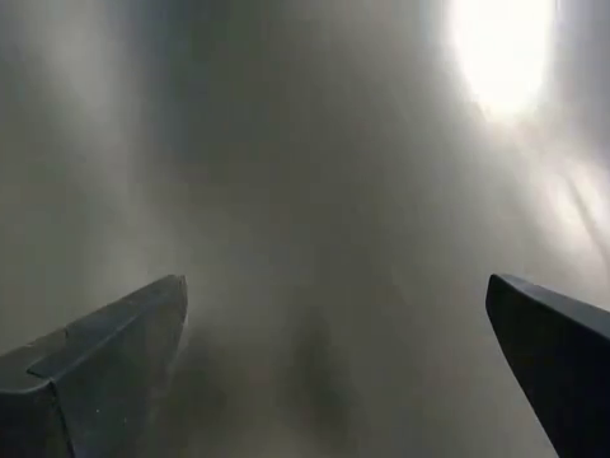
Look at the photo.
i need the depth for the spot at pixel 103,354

6.9 centimetres.

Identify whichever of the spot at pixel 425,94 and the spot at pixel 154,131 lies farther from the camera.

The spot at pixel 425,94.

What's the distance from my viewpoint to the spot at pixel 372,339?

19.5 centimetres.

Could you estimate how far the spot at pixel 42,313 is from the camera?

17.0 centimetres.

